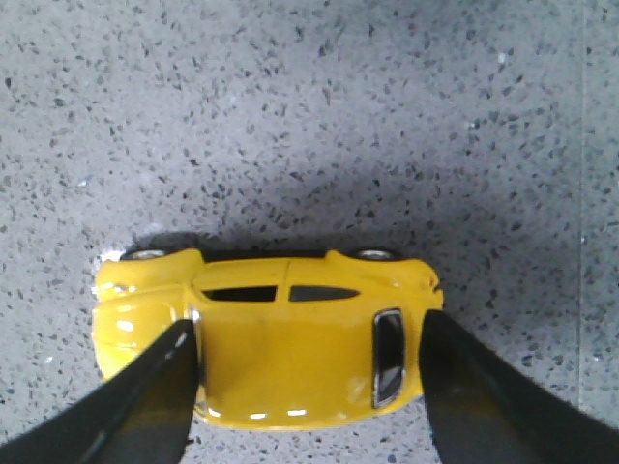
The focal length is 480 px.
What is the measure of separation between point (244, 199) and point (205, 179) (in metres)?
0.014

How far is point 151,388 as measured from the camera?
0.274 feet

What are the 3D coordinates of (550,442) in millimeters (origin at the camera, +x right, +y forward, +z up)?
(33, 64, -30)

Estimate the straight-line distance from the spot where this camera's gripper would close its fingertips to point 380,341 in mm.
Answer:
17

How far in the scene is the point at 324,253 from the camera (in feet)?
0.503

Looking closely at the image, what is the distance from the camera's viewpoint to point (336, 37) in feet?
0.473

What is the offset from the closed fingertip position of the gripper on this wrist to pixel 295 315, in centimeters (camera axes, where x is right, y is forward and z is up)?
(-0.6, 0.1, 0.8)

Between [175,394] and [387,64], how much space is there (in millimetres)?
108

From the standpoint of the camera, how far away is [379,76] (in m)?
0.145

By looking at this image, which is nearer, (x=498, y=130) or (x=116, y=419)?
(x=116, y=419)

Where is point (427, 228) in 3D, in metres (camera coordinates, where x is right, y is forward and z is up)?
(0.038, 0.151, -0.002)

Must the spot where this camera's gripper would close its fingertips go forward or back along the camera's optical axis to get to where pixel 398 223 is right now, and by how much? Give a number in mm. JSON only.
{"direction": "forward", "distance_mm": 35}

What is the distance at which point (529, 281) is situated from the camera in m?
0.153

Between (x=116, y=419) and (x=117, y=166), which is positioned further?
(x=117, y=166)

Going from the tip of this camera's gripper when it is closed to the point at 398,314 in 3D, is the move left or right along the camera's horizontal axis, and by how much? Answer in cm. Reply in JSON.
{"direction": "right", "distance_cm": 2.1}

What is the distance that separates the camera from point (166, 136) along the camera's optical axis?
0.491 feet

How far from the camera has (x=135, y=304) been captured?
128 mm

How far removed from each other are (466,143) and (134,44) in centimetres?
10.6

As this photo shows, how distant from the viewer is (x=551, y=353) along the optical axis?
0.156 m

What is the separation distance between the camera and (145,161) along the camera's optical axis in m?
0.151

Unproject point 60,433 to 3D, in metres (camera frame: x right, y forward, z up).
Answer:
(-0.035, 0.069, -0.031)

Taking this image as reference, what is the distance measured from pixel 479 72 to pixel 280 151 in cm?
6.4

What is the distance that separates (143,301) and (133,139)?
5.3 centimetres

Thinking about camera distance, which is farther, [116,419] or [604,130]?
[604,130]

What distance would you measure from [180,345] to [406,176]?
0.283ft
